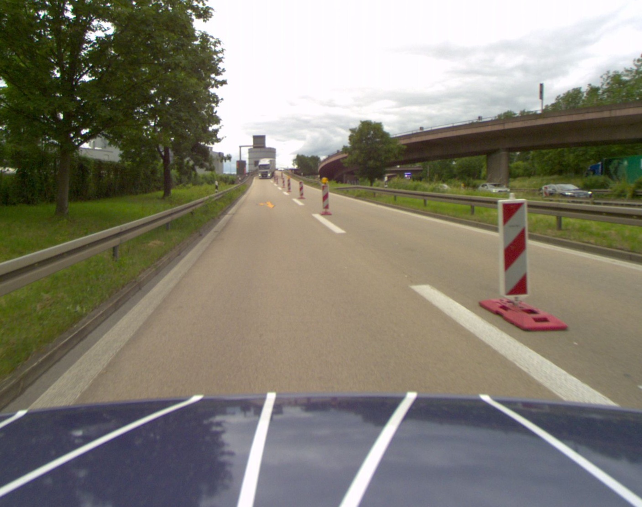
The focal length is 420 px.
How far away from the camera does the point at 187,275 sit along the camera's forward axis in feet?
24.7

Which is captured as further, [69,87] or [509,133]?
[509,133]

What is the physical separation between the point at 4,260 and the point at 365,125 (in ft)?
133

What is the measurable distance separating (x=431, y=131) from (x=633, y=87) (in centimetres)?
4664

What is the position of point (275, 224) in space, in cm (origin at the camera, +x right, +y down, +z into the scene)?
(-174, -109, 1521)

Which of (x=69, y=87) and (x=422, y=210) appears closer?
(x=69, y=87)

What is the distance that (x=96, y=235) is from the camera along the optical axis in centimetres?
1058

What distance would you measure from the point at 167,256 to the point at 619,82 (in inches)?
3725

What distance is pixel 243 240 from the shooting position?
11.5 metres

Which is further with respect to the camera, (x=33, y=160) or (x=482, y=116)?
(x=482, y=116)

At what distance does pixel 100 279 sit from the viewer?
6203 mm

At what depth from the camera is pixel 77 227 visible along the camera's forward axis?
36.9 ft

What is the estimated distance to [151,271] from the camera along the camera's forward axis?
7184 millimetres

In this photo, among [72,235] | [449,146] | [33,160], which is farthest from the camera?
[449,146]

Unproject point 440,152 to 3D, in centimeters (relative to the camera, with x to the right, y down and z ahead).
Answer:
(1585, -1371, 5689)

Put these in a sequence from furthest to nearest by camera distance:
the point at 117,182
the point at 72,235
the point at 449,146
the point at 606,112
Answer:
the point at 449,146
the point at 606,112
the point at 117,182
the point at 72,235

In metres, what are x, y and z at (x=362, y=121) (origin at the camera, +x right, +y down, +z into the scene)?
(4.39, -14.46, 44.63)

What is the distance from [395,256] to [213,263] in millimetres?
3908

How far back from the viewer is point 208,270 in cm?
793

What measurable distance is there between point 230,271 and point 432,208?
12726 mm

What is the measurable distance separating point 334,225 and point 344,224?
1.67ft

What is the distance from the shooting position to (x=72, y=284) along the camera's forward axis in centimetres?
611

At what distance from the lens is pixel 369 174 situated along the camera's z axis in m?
44.8
